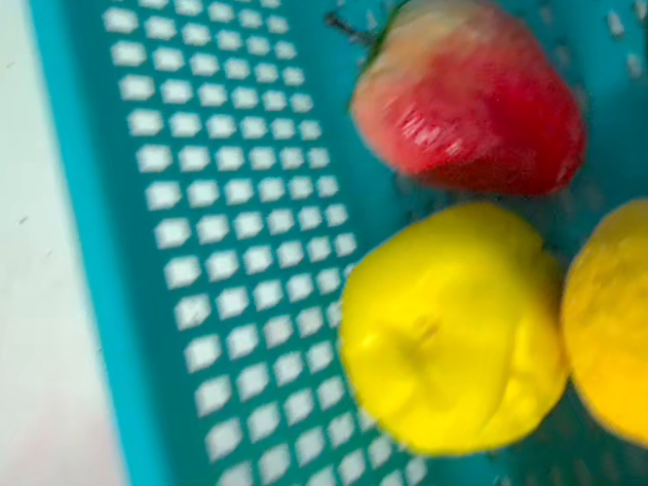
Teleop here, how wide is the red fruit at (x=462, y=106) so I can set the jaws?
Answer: 7.2cm
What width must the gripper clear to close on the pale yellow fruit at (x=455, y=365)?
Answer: 5.9cm
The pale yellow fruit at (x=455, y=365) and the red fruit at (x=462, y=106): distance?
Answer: 6.8cm
